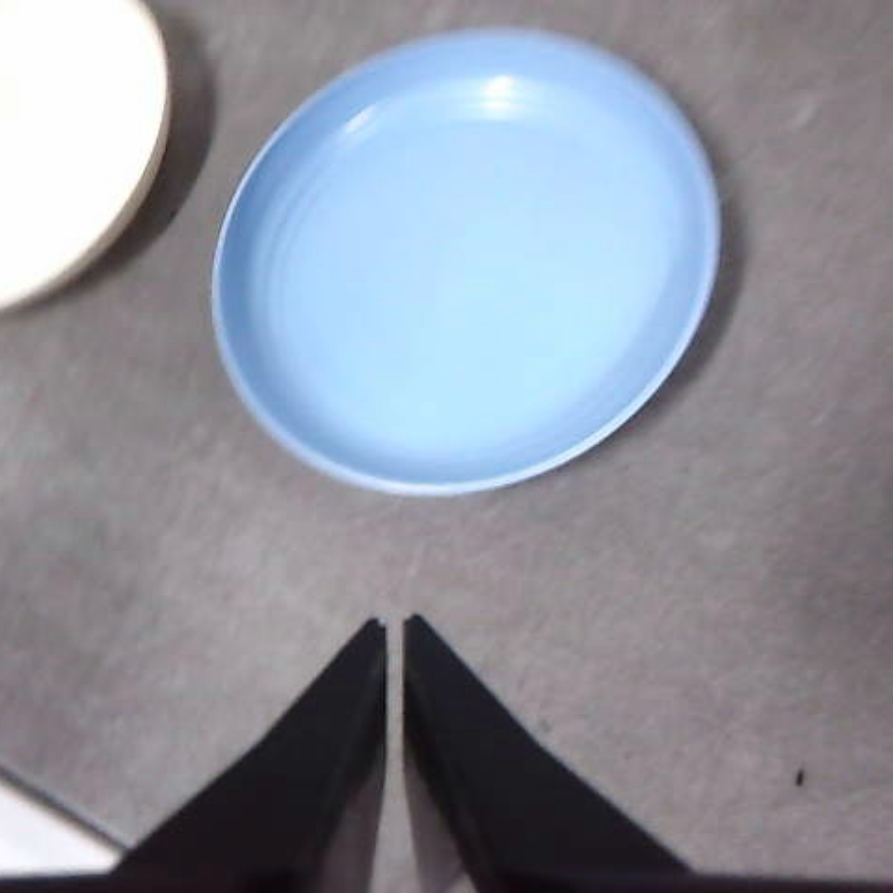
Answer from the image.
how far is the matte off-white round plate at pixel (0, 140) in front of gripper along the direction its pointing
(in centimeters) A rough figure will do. 36 centimeters
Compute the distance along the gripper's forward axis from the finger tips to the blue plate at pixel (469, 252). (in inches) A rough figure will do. 10 inches
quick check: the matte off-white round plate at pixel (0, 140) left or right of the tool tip left
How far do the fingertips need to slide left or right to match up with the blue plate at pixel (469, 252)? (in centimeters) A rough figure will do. right 3 centimeters
